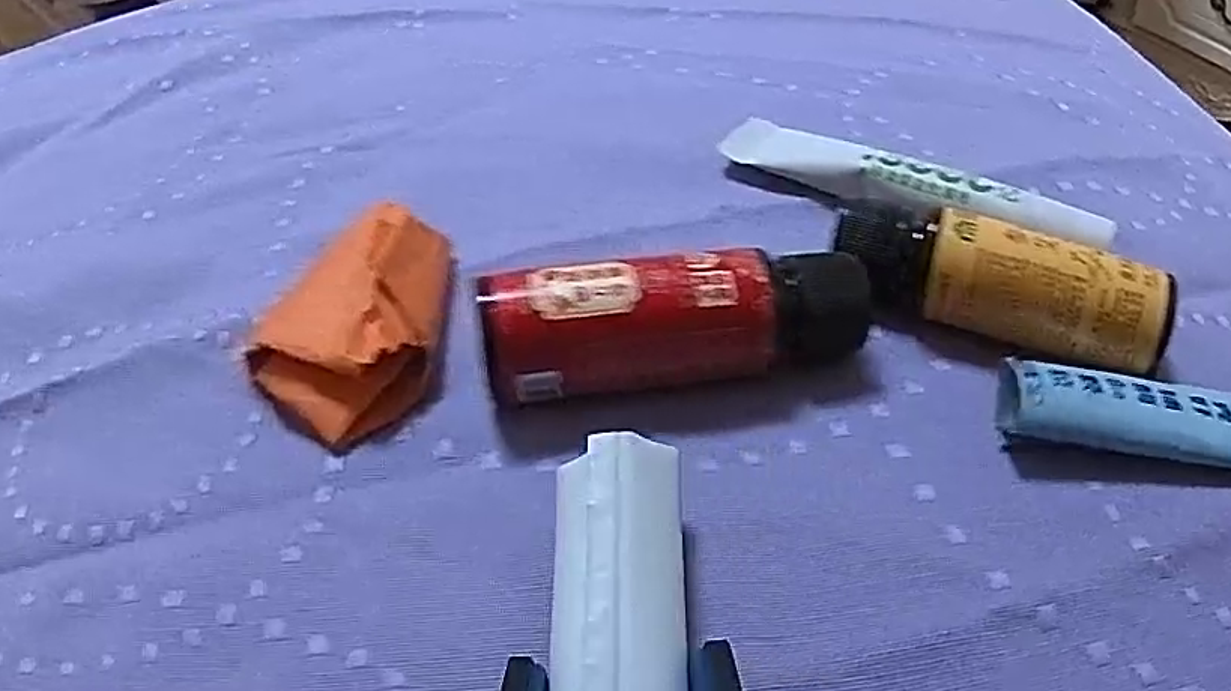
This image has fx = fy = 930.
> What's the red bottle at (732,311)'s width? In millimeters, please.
The physical width of the red bottle at (732,311) comes out to 23 millimeters.
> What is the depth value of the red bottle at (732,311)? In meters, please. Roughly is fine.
The red bottle at (732,311) sits 0.16 meters from the camera.
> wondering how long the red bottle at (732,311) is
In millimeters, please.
The object referred to as the red bottle at (732,311) is roughly 69 millimeters long.
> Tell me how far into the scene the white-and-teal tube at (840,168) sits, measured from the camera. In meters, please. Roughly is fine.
The white-and-teal tube at (840,168) appears at a camera distance of 0.20 meters.
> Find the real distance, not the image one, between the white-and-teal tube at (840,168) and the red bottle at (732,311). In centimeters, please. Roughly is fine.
The real-world distance between the white-and-teal tube at (840,168) and the red bottle at (732,311) is approximately 7 centimeters.
